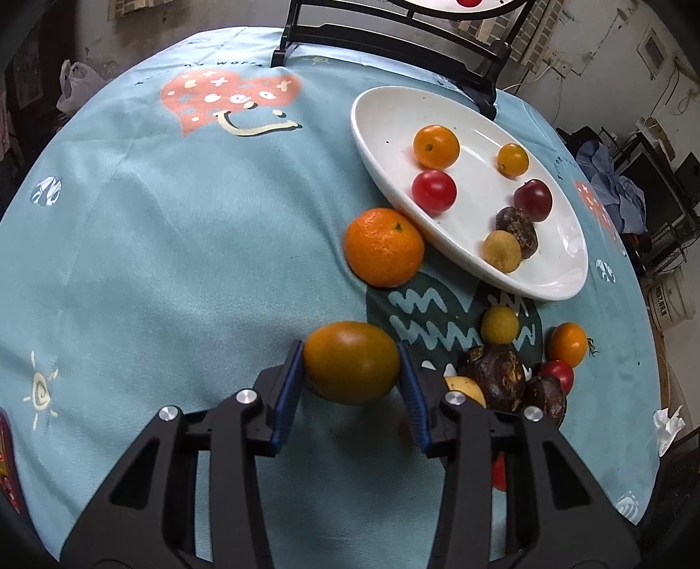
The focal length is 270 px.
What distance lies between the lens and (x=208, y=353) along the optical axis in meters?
0.114

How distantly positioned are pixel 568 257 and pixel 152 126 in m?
0.403

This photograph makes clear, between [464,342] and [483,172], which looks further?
[483,172]

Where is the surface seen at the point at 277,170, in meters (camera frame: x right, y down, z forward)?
(-0.051, -0.079, 0.171)

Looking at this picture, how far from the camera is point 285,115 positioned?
0.206 m

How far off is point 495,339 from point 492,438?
90 mm

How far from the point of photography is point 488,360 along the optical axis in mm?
127

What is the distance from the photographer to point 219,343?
4.64 inches

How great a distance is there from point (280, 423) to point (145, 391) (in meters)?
0.084

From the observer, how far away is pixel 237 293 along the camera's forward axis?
13.1 cm

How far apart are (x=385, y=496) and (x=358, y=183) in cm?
19.8

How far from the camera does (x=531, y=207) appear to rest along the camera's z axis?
19.5 centimetres

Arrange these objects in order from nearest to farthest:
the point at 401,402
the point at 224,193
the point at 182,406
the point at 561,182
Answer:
the point at 182,406
the point at 401,402
the point at 224,193
the point at 561,182

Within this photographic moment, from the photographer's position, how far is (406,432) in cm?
12.1

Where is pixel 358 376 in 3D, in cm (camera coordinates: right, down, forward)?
(0.3, 3.5, 9.9)

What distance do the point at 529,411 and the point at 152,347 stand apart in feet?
0.529

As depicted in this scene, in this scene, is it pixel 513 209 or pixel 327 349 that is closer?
pixel 327 349

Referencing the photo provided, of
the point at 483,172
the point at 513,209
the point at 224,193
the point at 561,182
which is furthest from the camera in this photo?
the point at 561,182

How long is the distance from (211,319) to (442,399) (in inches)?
4.29

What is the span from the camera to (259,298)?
13.3cm

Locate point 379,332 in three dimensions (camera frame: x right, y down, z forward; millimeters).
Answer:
(12, 20, 111)

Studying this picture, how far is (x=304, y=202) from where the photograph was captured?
6.44 inches

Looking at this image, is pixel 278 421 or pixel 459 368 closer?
pixel 278 421
